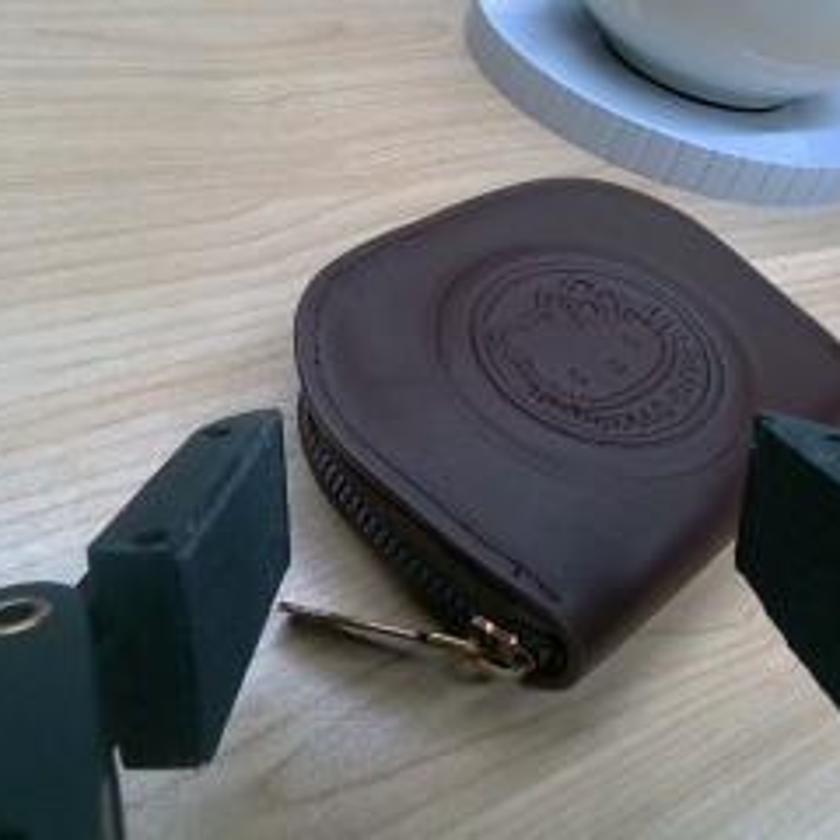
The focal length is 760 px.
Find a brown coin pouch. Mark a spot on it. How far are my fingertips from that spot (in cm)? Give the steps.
Where the fingertips would meet: pixel (506, 471), depth: about 11.4 cm
Brown coin pouch: pixel (551, 348), depth: about 14.4 cm
Forward = object depth - fingertip depth = 14.4 - 11.4 = 3.0 cm
Right of the fingertips: about 1.1 cm
Down from the fingertips: about -2.1 cm
Total distance = sqrt(forward^2 + right^2 + down^2) = sqrt(3.0^2 + 1.1^2 + (-2.1)^2) = 3.8 cm
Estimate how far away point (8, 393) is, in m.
0.143
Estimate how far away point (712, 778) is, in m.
0.125
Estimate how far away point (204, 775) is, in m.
0.110
